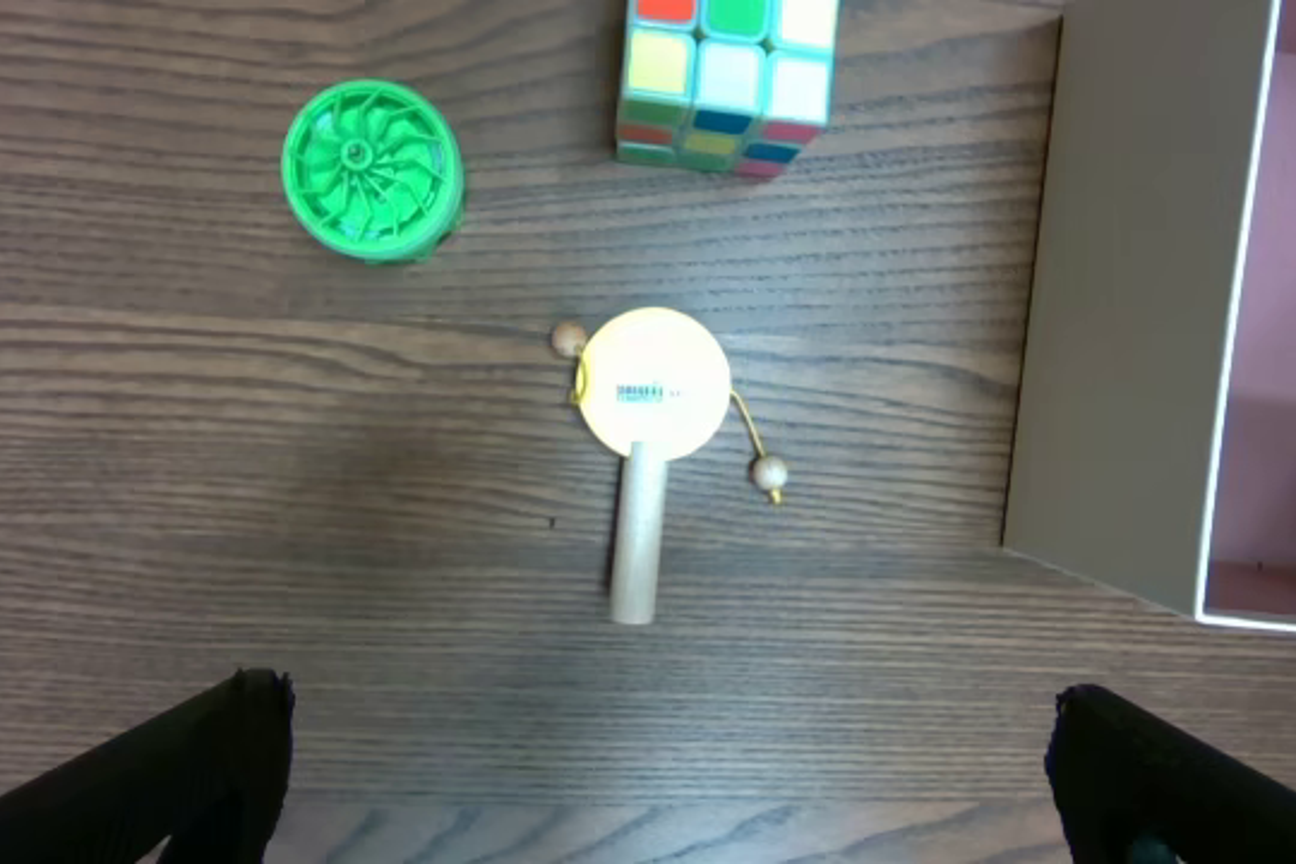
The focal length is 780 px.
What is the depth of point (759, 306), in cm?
26.6
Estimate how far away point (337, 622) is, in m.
0.256
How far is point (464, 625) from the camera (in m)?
0.261
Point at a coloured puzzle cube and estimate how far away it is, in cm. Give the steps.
Pixel: (728, 58)
Edge pixels: (626, 73), (829, 91)
Apparent size = sqrt((829 - 626)^2 + (91 - 73)^2) = 204 px
True size ≈ 5.4 cm
Depth = focal length * true size / apparent size = 780 * 5.4 / 204 = 20.6 cm
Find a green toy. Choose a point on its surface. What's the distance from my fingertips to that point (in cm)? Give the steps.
Where the fingertips would meet: at (667, 709), depth ≈ 9.5 cm
Green toy: at (370, 145), depth ≈ 22.6 cm
Ahead = object depth - fingertip depth = 22.6 - 9.5 = 13.1 cm
Right of the fingertips ≈ -8.8 cm
Down from the fingertips ≈ -11.8 cm
Distance = sqrt(ahead^2 + right^2 + down^2) = sqrt(13.1^2 + (-8.8)^2 + (-11.8)^2) = 19.7 cm
